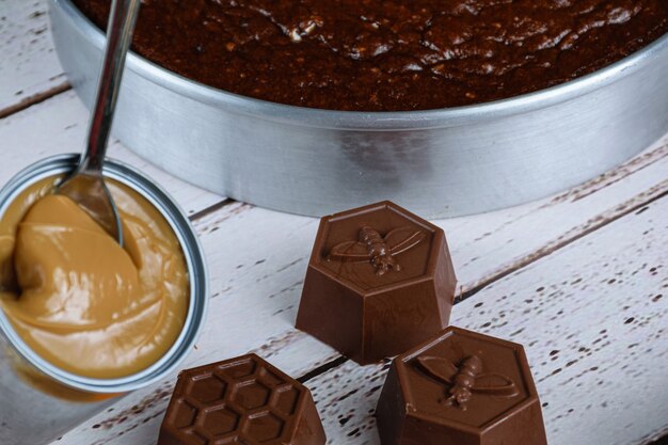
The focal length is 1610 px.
Width-wise, the hexagonal chocolate candy at pixel column 376, row 282 comes in at 6 cm.
The hexagonal chocolate candy at pixel column 376, row 282 lies at roughly 55 cm from the camera.
